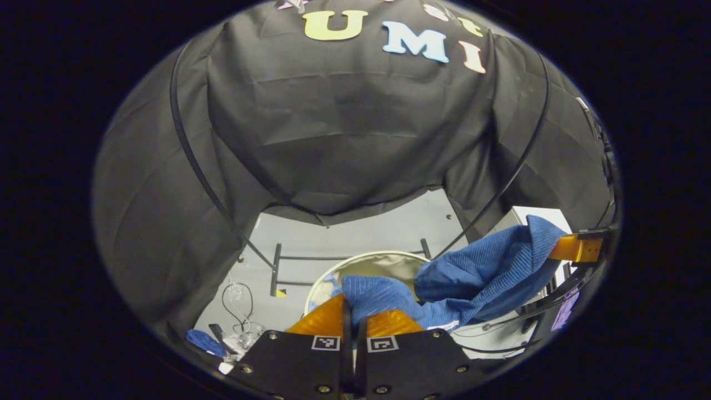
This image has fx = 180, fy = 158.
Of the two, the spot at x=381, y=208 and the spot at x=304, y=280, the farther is the spot at x=381, y=208.
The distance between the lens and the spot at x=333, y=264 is 29.9 inches.
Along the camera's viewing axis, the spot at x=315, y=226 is 35.6 inches out.
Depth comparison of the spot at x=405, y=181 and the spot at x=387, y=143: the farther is the spot at x=405, y=181.
